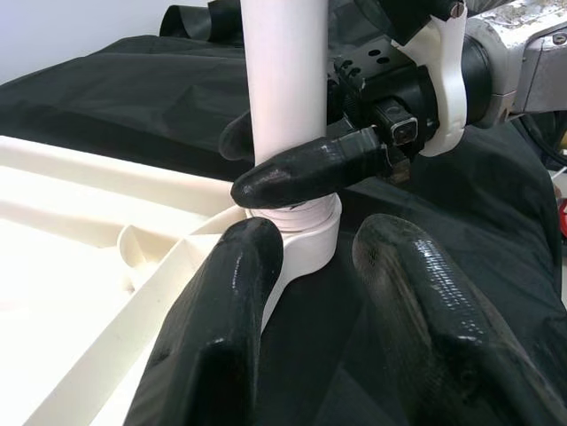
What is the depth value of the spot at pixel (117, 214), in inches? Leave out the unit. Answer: 9.2
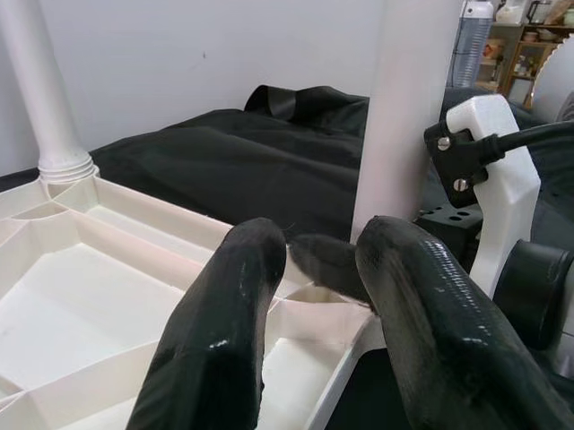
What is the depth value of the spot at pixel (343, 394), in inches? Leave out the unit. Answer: 7.5
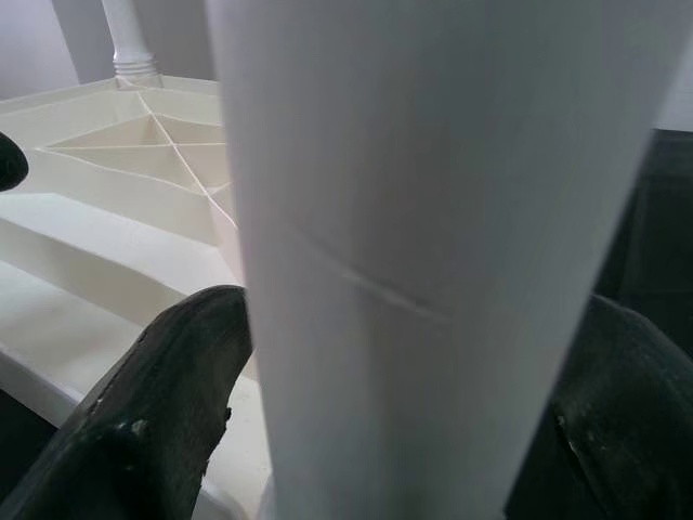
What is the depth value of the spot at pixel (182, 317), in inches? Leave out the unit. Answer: 2.8
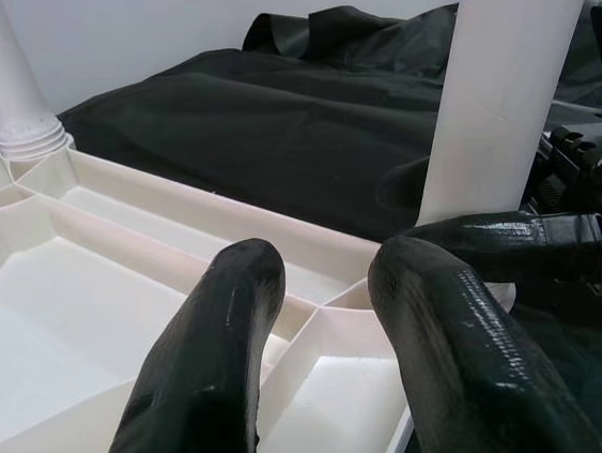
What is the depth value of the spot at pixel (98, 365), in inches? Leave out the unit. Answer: 7.6
